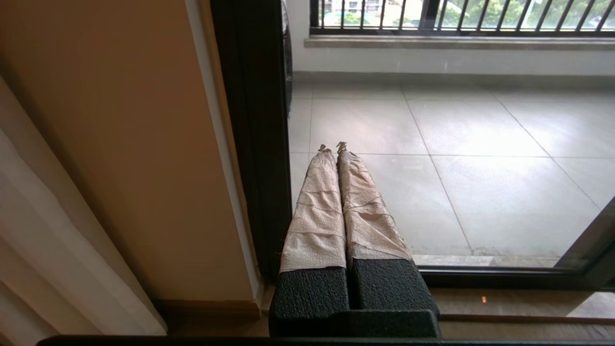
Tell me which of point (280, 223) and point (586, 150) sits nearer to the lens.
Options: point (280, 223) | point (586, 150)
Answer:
point (280, 223)
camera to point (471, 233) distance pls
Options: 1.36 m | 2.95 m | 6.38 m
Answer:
1.36 m
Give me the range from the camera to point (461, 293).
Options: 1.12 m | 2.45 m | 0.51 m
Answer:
1.12 m
